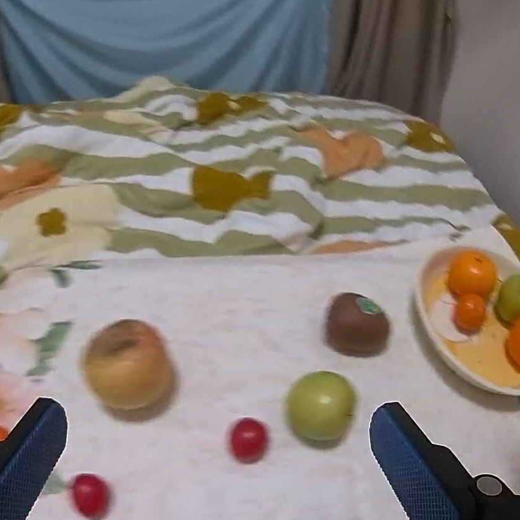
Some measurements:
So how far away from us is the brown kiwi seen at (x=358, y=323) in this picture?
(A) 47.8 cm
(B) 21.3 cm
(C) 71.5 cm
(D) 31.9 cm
D
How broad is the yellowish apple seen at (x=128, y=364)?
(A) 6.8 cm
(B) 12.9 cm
A
